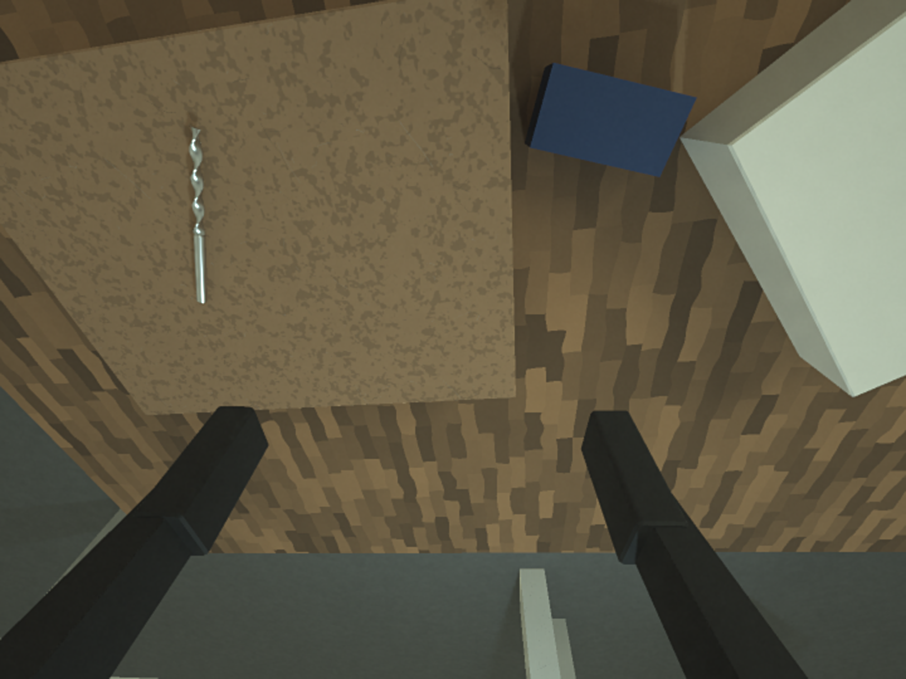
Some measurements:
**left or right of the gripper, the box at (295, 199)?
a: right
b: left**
b

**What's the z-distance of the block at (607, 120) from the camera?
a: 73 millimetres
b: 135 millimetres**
b

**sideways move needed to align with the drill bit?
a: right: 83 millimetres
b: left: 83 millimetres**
b

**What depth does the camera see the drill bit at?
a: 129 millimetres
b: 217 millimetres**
a

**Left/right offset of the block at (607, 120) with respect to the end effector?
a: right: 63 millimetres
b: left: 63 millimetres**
a

